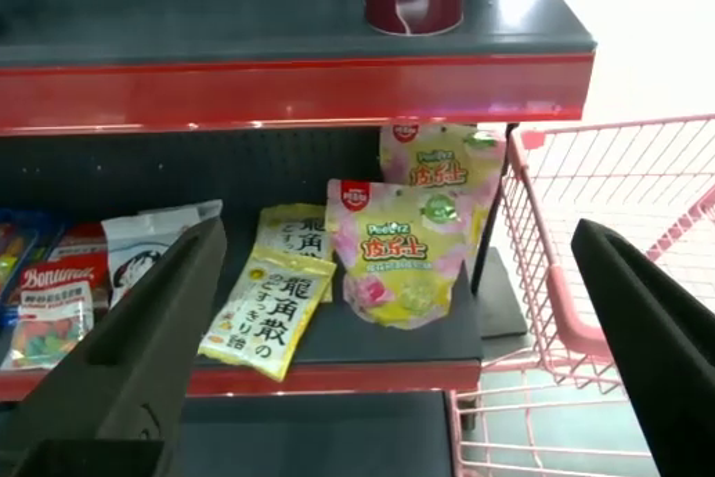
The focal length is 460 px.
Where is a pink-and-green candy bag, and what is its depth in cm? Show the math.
Position in the image: (398, 249)
Opposite edges: (335, 251), (462, 260)
Size in pixels = √((462 − 335)² + (260 − 251)²) = 127 px
Physical size ≈ 15.7 cm
Distance from the camera = focal length × physical size / size in pixels = 460 × 15.7 / 127 = 56.9 cm
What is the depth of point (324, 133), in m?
0.677
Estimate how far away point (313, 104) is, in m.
0.293
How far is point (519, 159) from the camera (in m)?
0.540
